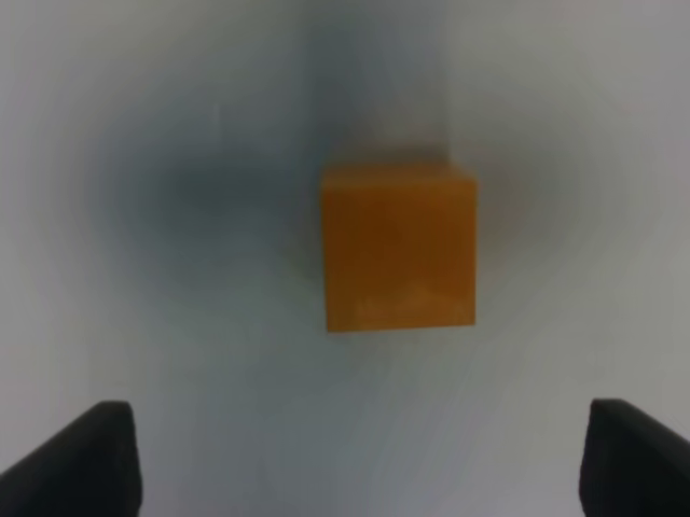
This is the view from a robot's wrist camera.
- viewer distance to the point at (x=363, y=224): 7.2 inches
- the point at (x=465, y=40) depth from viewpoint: 8.3 inches
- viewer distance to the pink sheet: not in view
